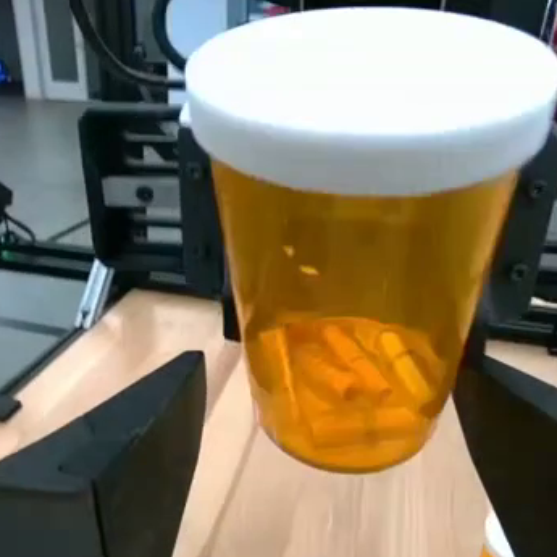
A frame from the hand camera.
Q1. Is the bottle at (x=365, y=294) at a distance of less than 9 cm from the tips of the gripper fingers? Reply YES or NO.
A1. YES

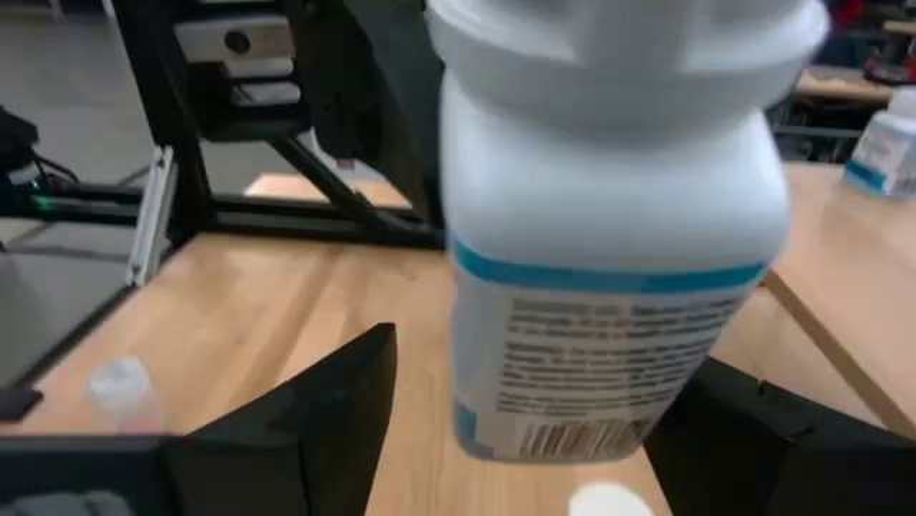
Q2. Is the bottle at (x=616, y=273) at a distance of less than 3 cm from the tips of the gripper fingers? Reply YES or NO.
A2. NO

